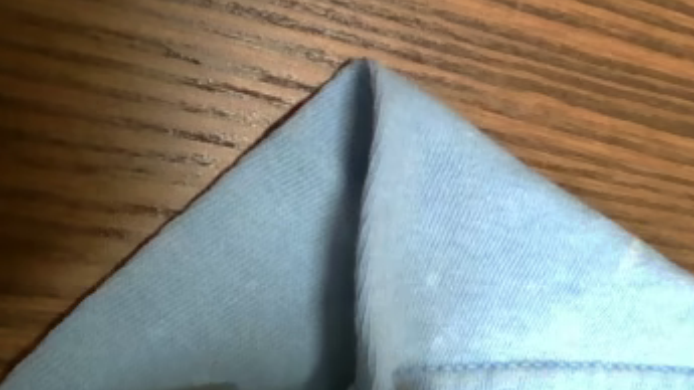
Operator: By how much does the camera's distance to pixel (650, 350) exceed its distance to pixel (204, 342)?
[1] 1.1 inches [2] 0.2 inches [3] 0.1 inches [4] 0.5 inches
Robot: 1
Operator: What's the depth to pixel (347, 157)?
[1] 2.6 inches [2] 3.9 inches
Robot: 2
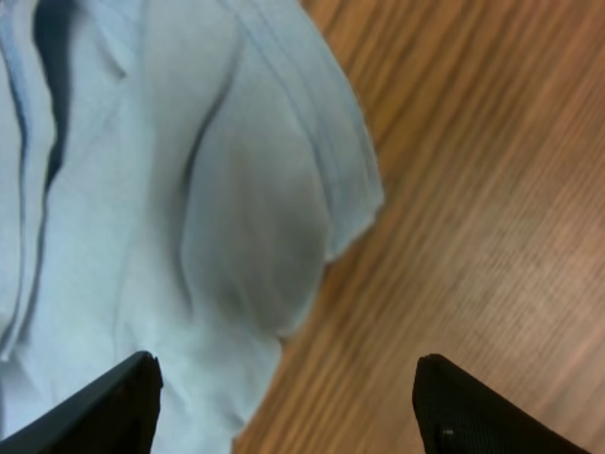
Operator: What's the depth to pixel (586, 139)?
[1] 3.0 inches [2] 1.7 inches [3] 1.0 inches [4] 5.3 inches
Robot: 4
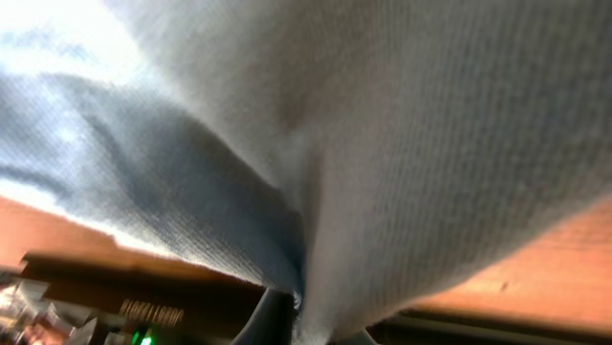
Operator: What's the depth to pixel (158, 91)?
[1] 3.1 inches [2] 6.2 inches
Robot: 1
